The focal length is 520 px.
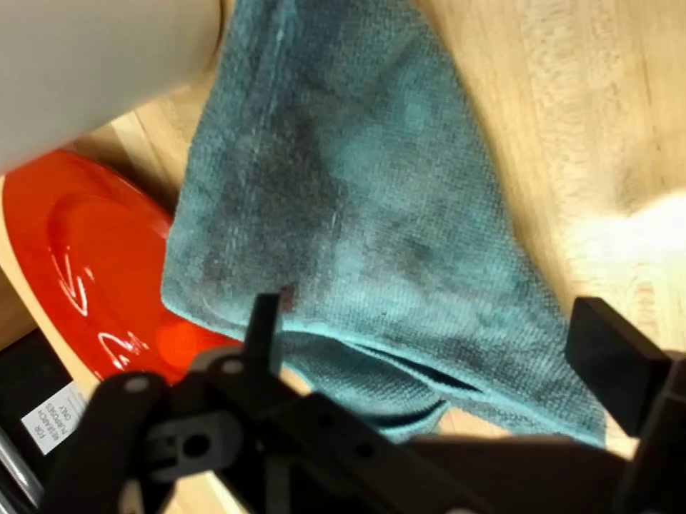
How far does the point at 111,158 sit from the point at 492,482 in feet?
1.010

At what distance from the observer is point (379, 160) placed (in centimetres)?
19.0

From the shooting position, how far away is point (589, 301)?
0.152 meters

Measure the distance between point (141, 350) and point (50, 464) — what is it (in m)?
2.350

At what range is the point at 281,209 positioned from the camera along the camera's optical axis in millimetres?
191

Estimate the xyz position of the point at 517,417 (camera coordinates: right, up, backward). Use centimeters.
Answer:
(7.0, -6.4, -21.1)

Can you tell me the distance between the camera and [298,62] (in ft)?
0.531

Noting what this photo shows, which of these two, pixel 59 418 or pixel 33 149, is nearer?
pixel 33 149

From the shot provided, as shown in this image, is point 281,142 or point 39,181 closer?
point 281,142

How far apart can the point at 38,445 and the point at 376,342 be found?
2588 mm

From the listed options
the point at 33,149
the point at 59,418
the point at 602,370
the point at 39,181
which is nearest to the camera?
the point at 602,370

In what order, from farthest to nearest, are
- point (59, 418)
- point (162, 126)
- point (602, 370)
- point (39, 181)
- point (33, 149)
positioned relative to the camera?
point (59, 418) > point (39, 181) > point (162, 126) > point (33, 149) > point (602, 370)

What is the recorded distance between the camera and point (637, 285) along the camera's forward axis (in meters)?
0.190

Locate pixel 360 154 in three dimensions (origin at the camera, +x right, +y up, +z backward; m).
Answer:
(0.006, 0.037, -0.188)

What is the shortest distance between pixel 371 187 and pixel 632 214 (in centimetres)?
8.9

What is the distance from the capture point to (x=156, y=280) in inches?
14.48

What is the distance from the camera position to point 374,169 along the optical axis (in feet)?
0.628

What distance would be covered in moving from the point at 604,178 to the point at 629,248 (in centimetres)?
2.7

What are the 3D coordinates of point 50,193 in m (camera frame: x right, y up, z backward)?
(-0.200, 0.043, -0.353)

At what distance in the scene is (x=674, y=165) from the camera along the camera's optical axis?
0.167 m

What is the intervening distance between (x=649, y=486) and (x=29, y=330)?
2714 mm

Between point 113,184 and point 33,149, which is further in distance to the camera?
point 113,184

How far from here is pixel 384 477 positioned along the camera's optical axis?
0.249ft
